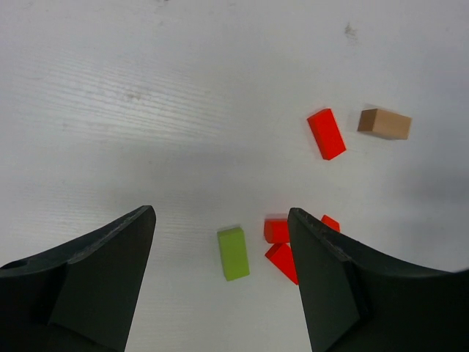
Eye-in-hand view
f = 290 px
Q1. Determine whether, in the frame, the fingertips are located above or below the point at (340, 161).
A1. below

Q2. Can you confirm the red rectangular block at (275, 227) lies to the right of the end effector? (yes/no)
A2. yes

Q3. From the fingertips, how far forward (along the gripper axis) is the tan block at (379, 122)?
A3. 16.0 centimeters

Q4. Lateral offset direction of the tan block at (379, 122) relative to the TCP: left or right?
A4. right

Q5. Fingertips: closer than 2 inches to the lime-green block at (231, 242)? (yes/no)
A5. no

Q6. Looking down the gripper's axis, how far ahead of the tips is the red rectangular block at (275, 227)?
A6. 6.6 centimeters

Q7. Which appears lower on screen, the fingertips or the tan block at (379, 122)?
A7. the fingertips

